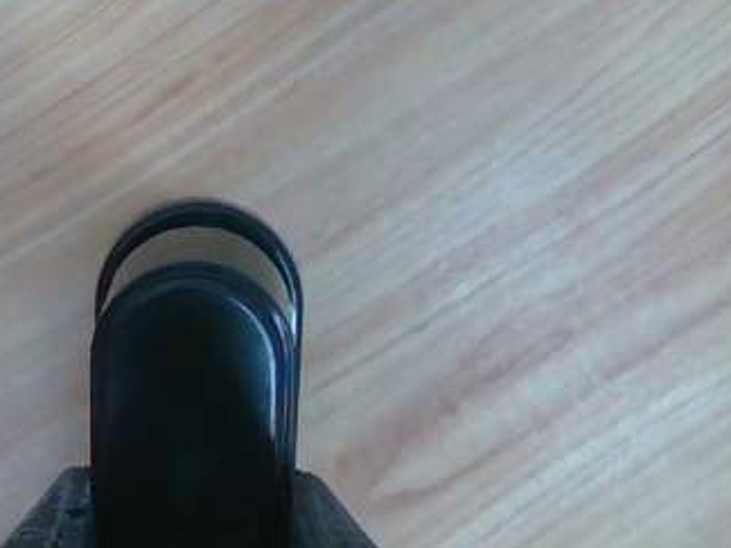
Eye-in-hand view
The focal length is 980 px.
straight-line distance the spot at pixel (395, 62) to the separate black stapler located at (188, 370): 78 millimetres.
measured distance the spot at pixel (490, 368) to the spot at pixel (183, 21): 83 millimetres.
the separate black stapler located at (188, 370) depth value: 121 millimetres.
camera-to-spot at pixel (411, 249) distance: 180 millimetres.
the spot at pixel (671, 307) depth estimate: 188 millimetres.
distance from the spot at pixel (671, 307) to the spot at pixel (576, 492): 38 millimetres.
